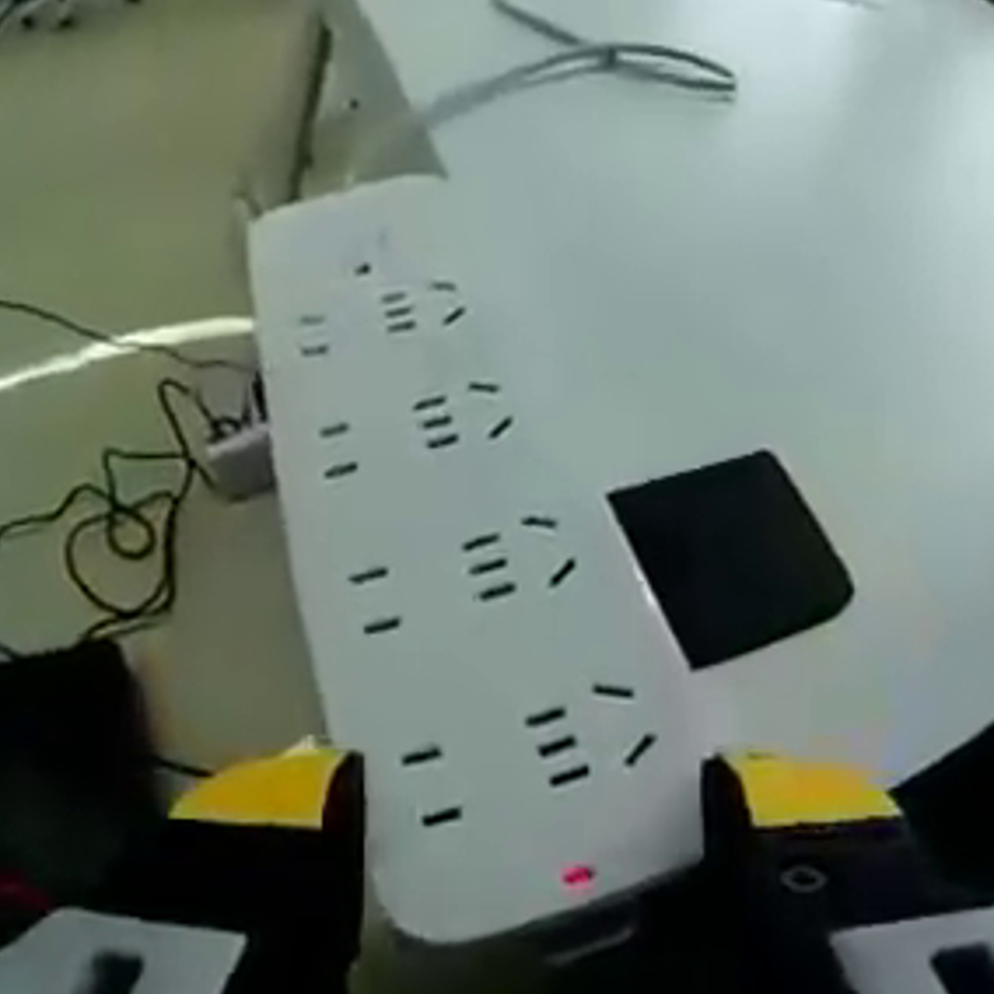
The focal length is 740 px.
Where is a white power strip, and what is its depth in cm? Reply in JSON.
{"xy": [502, 673], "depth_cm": 14.2}
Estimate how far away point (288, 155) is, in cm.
101.9
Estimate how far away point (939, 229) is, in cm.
30.5
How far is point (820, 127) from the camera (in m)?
0.361
